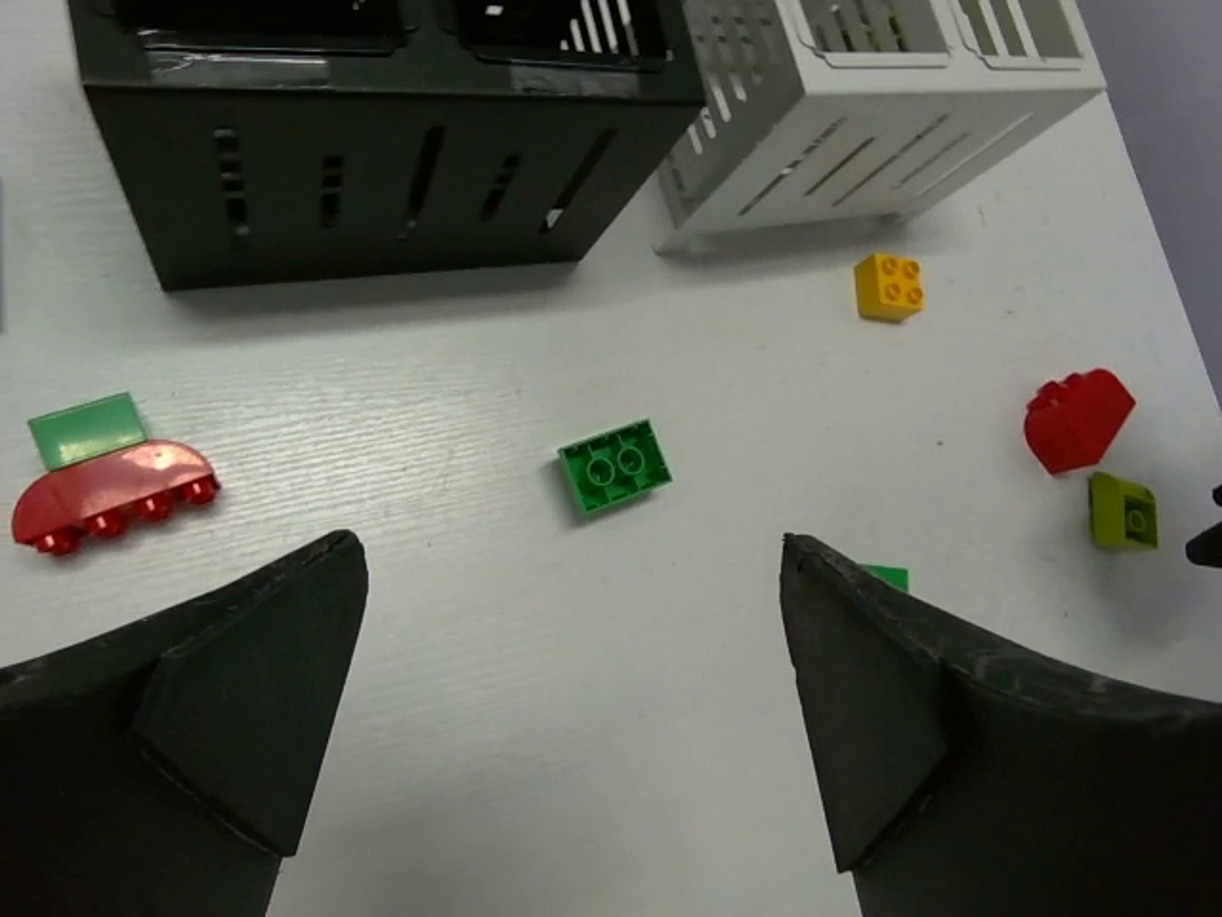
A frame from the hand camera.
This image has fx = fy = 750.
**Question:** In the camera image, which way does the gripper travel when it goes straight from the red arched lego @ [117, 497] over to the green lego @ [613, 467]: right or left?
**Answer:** right

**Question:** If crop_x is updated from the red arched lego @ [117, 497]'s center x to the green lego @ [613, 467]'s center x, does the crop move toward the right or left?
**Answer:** right

